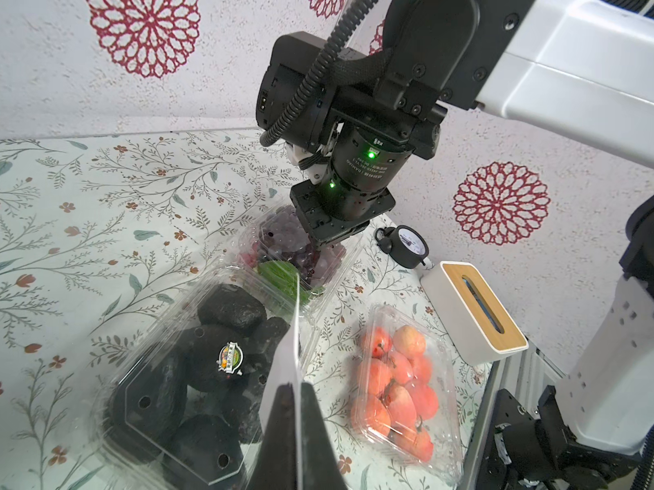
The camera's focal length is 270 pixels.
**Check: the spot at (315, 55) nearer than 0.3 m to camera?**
Yes

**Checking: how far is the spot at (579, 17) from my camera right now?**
That's 13.5 cm.

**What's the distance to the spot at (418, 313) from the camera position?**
Roughly 53.6 cm from the viewpoint.

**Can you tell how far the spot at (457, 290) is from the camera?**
The depth is 53.6 cm.

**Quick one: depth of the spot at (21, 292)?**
The spot at (21, 292) sits about 25.3 cm away.

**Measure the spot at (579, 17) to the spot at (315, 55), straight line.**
Around 12.7 cm, point to point.

